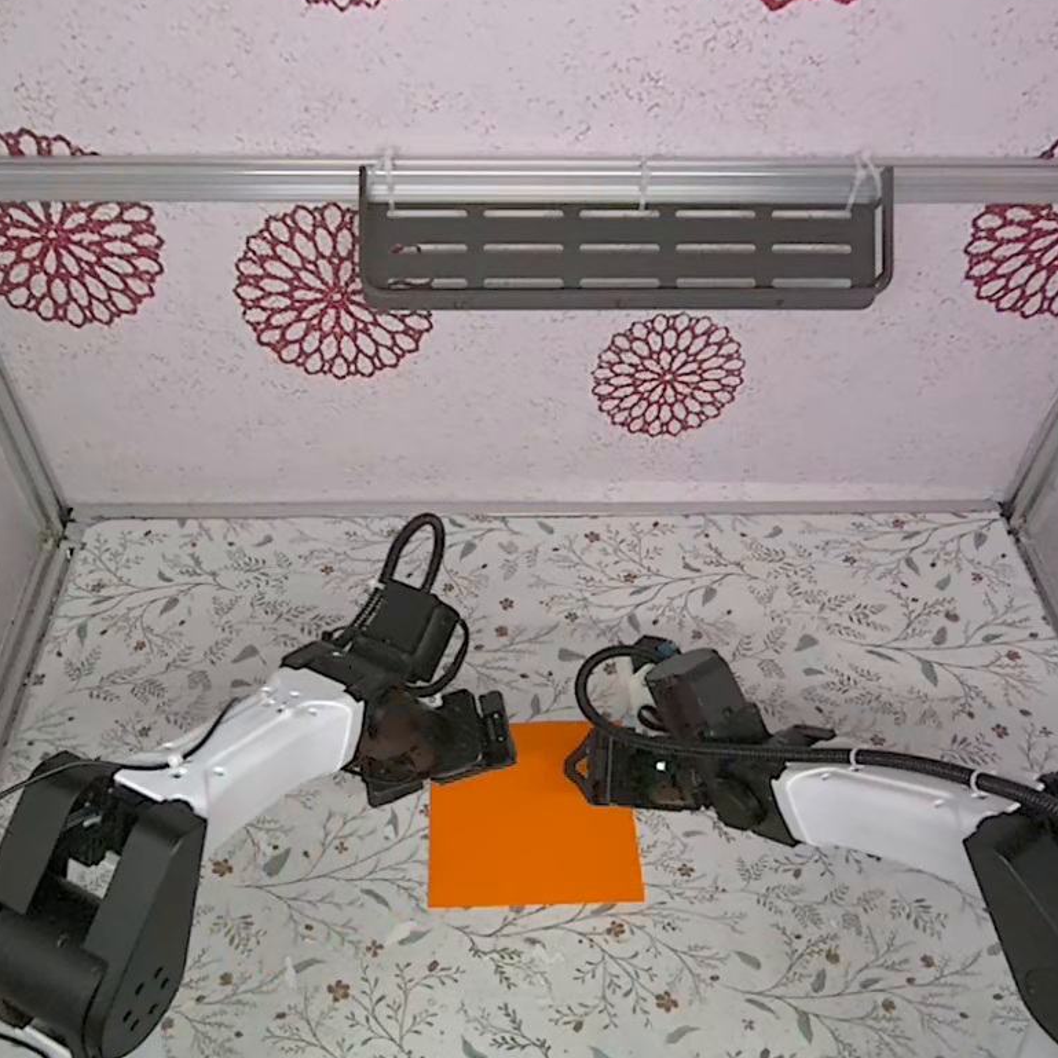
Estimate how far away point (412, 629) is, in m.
0.755
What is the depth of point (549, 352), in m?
1.127
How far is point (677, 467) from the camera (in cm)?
125.3
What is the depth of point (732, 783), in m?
0.717
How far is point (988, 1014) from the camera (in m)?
0.864
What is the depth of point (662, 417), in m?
1.197
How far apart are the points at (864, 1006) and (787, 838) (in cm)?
28.0
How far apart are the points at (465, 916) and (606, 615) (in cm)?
38.4
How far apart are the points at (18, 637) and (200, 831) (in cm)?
80.2
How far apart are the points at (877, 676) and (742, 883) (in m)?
0.296
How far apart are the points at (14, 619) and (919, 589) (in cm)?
105.2
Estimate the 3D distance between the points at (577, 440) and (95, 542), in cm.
58.5
